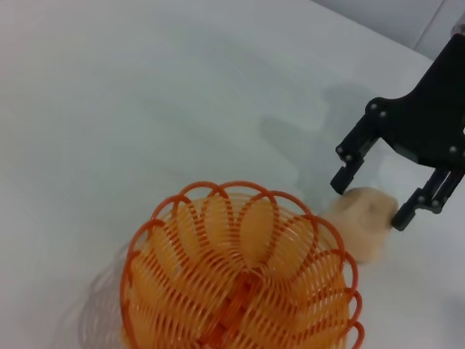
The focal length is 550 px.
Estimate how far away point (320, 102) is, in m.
0.620
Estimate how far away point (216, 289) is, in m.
0.348
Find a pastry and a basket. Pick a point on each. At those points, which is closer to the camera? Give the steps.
Pastry: at (364, 228), depth: about 41.2 cm
Basket: at (178, 294), depth: about 33.6 cm
Compare the depths: 33.6 < 41.2
Closer: basket
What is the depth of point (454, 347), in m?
0.397
